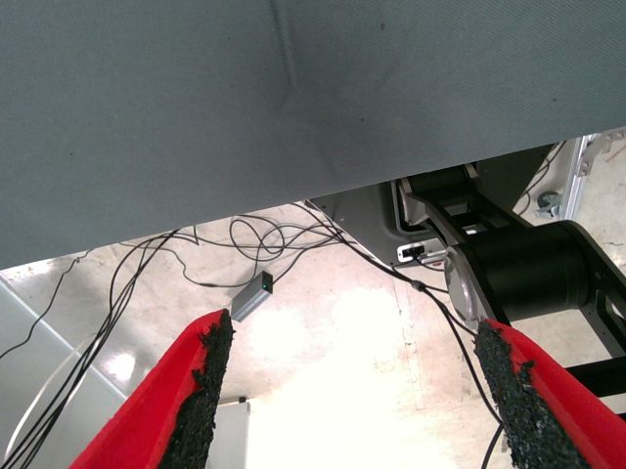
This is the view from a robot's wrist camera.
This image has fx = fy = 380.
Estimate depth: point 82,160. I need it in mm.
207 millimetres
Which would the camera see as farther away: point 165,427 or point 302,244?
point 302,244
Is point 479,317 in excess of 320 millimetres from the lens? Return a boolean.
true
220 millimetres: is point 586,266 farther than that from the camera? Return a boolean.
true
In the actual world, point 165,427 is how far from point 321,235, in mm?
1310 millimetres
